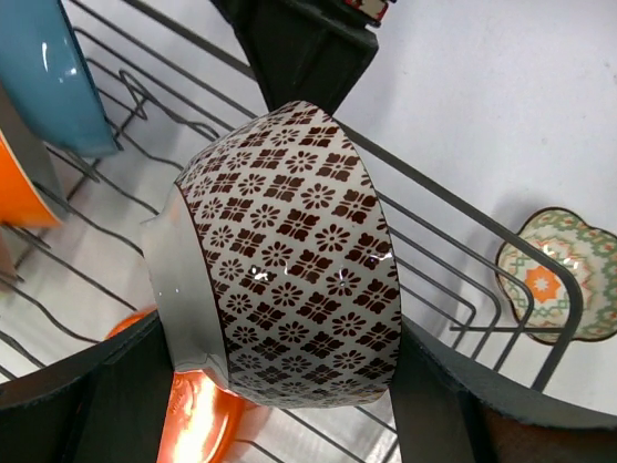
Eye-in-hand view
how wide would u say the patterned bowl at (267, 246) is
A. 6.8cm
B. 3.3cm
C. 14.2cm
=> A
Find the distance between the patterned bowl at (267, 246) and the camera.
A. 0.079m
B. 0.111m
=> B
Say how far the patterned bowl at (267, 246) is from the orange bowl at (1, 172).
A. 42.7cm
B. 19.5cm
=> B
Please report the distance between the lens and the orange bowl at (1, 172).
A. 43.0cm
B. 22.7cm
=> B
